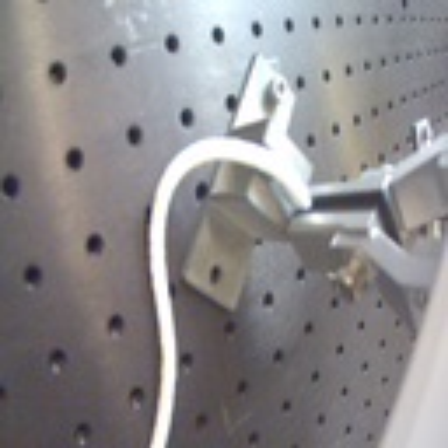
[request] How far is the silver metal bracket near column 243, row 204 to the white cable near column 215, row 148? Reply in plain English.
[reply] It's about 0.022m.
